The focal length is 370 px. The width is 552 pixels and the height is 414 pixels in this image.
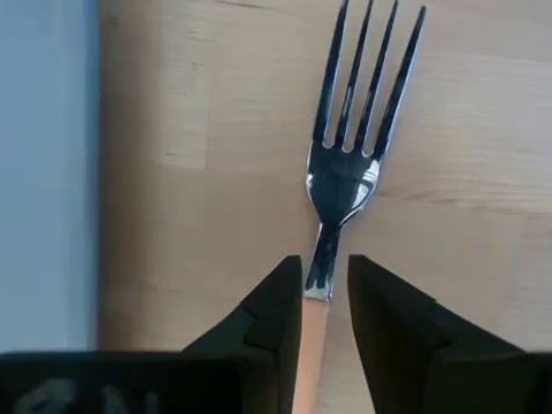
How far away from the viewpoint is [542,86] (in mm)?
103

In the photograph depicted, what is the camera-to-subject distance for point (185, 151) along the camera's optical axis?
0.404ft

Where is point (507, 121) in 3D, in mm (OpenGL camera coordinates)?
(69, 26, -107)

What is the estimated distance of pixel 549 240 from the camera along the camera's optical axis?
11.2cm

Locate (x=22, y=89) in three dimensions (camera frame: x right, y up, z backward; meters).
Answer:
(-0.083, 0.039, -0.126)

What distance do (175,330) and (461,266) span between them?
0.339 ft

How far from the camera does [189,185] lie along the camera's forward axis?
0.13 meters

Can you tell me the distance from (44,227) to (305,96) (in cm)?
10.3

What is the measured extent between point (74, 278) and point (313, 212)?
9.0 centimetres

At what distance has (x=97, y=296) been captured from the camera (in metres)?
0.13

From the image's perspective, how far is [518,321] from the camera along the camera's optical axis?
4.70 inches

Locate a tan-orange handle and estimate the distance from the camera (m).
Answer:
(312, 347), 0.126 m

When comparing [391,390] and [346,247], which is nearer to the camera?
[391,390]

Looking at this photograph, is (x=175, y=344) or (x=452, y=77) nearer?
(x=452, y=77)

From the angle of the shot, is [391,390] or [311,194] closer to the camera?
[391,390]

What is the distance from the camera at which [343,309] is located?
126 mm

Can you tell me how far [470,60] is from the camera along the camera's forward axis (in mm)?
105

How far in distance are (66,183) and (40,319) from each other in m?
0.06
